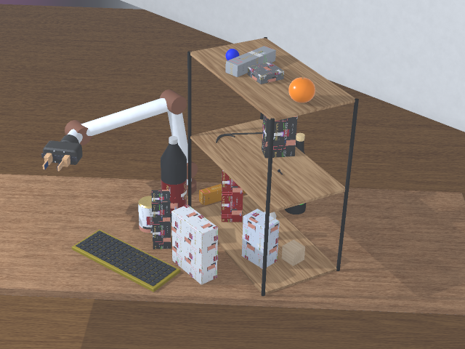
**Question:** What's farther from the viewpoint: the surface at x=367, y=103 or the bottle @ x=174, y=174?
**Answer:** surface at x=367, y=103

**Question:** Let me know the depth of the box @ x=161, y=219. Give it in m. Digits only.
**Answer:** 2.76

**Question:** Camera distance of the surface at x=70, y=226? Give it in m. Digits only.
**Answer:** 2.93

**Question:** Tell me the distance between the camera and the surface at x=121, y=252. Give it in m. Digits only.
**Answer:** 2.78

